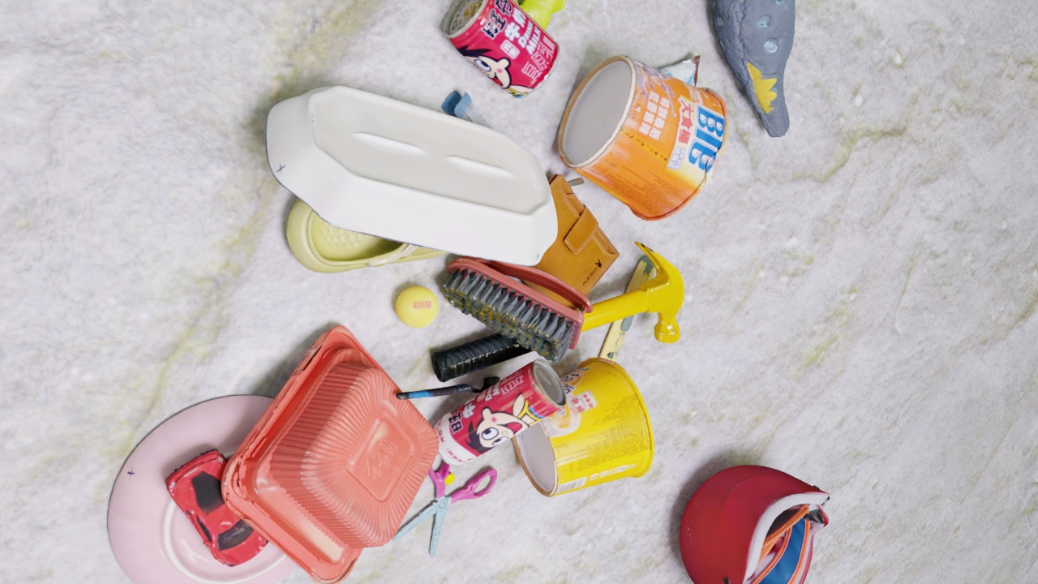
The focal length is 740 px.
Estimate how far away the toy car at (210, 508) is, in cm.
60.0
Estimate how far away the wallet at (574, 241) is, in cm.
79.7
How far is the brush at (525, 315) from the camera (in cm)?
72.1
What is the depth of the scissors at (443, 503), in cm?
78.5
